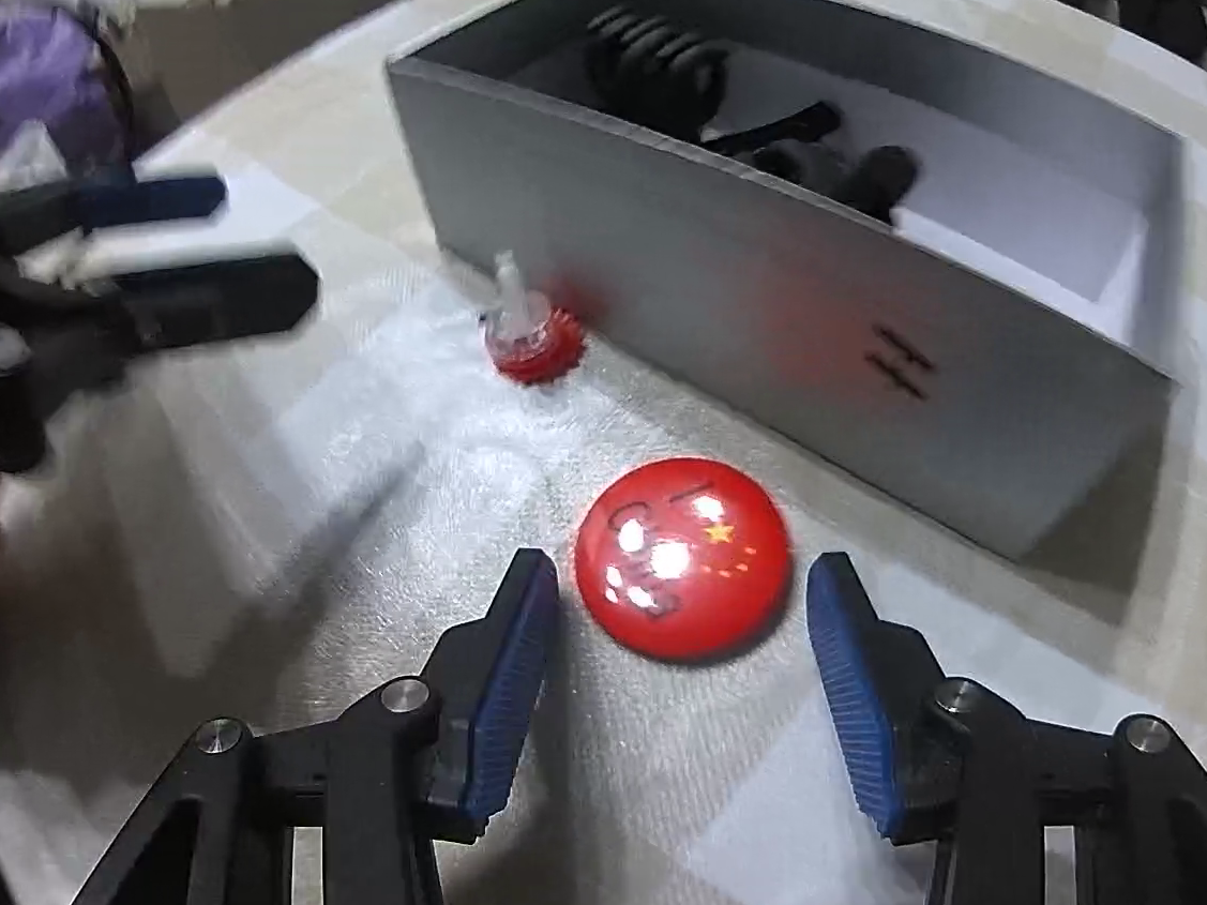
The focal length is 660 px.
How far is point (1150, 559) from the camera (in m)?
0.125
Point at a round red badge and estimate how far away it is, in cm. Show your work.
Pixel: (680, 548)
Opposite edges: (574, 558), (789, 558)
Apparent size = 789 − 574 = 215 px
True size ≈ 4.2 cm
Distance from the camera = focal length × true size / apparent size = 660 × 4.2 / 215 = 12.9 cm
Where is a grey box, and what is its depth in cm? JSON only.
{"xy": [978, 360], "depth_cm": 9.7}
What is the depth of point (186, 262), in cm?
9.4
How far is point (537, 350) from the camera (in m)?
0.155
